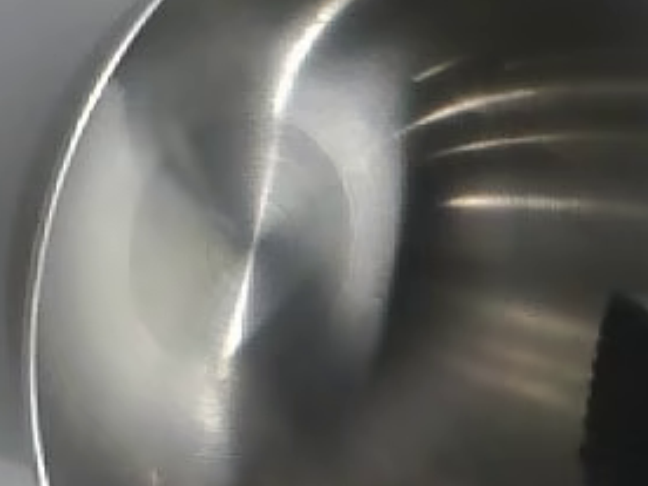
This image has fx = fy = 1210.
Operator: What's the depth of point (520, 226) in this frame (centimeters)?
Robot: 37.5 cm
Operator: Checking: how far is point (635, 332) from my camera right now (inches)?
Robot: 4.6 in
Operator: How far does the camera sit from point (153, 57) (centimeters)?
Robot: 35.9 cm
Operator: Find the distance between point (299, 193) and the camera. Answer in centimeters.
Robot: 37.8 cm
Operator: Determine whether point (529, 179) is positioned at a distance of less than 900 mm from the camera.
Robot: yes
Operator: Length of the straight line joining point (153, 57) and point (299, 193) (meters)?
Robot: 0.062 m
